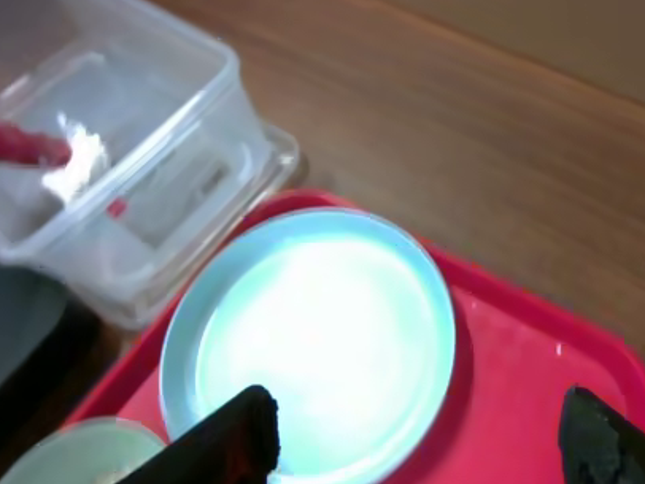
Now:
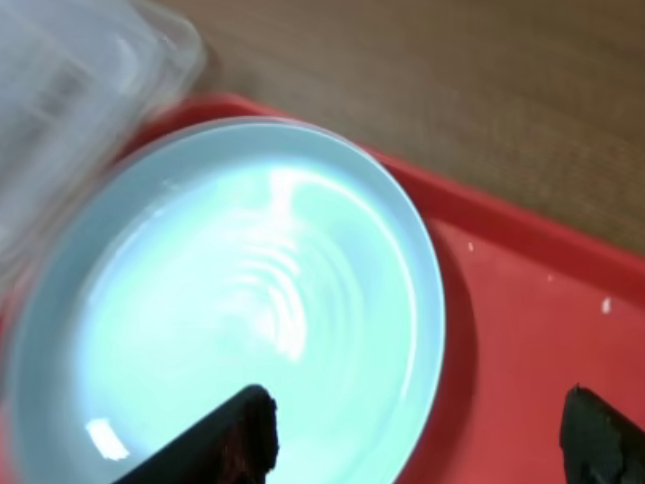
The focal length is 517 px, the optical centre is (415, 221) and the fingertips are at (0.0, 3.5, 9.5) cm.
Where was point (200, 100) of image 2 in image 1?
[300, 192]
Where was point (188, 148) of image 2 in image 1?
[291, 224]
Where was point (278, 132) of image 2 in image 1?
[354, 220]
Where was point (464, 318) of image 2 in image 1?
[466, 351]
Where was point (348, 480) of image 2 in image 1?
[379, 449]
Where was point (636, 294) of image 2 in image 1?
[578, 343]
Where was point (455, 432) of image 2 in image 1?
[454, 428]
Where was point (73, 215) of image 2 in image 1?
[207, 261]
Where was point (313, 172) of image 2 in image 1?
[375, 247]
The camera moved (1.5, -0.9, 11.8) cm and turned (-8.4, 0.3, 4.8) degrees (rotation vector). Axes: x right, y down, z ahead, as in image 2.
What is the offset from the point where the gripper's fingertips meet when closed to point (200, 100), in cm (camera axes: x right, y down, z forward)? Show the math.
In image 1: (300, 192)
Lens distortion: small
Without the rotation = (300, 192) rotated by (8.4, -0.3, -4.8) degrees = (290, 125)
Disparity in x = 290 − 200 = 90 px
Pixels from centre = 290 − 415 = -125 px
Depth = (focal length × move right − pixels from centre × move ahead) ÷ disparity = (517 × 1.5 − (-125) × 11.8) ÷ 90 = (775.5 − (-1475)) ÷ 90 = 2250.5 ÷ 90 = 25.0 cm
Right of the camera = (x − centre x) × depth ÷ focal length = (200 − 415) × 25.0 ÷ 517 = -10.4 cm
Down from the camera = (y − centre y) × depth ÷ focal length = (100 − 221) × 25.0 ÷ 517 = -5.9 cm
Offset = (right, down, depth) − fingertips = (-10.4, -5.9, 25.0) − (0.0, 3.5, 9.5) = (-10.4, -9.4, 15.5) cm
Between the fingers? no
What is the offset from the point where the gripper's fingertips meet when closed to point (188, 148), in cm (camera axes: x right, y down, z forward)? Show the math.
In image 1: (291, 224)
Lens distortion: small
Without the rotation = (291, 224) rotated by (8.4, -0.3, -4.8) degrees = (285, 158)
Disparity in x = 285 − 188 = 97 px
Pixels from centre = 285 − 415 = -130 px
Depth = (focal length × move right − pixels from centre × move ahead) ÷ disparity = (517 × 1.5 − (-130) × 11.8) ÷ 97 = (775.5 − (-1534)) ÷ 97 = 2309.5 ÷ 97 = 23.8 cm
Right of the camera = (x − centre x) × depth ÷ focal length = (188 − 415) × 23.8 ÷ 517 = -10.4 cm
Down from the camera = (y − centre y) × depth ÷ focal length = (148 − 221) × 23.8 ÷ 517 = -3.4 cm
Offset = (right, down, depth) − fingertips = (-10.4, -3.4, 23.8) − (0.0, 3.5, 9.5) = (-10.4, -6.9, 14.3) cm
Between the fingers? no
